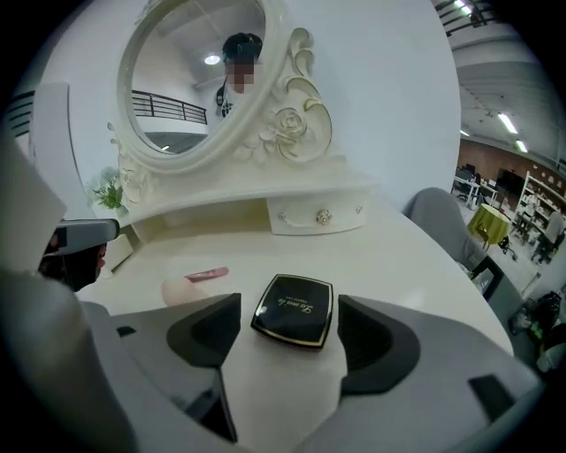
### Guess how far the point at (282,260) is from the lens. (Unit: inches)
around 7.4 in

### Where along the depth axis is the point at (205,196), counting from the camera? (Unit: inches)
around 8.0 in

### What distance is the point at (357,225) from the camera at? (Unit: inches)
around 8.8 in

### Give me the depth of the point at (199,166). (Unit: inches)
around 10.2 in

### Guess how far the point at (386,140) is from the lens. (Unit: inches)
around 9.1 in

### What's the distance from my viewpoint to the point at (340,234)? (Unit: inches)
around 8.7 in

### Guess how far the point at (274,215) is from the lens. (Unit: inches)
around 8.0 in

